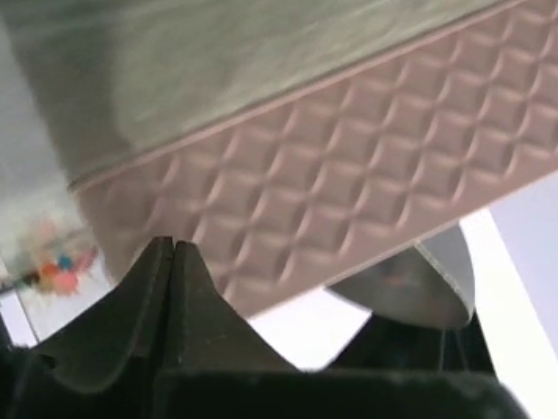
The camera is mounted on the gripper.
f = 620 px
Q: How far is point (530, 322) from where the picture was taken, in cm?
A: 109.3 centimetres
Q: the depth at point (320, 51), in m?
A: 0.130 metres
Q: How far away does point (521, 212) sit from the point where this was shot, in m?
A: 1.036 metres
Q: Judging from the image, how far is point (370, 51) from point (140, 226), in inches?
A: 2.9 inches
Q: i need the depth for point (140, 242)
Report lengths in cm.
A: 15.2 centimetres
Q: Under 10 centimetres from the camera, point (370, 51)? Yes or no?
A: No
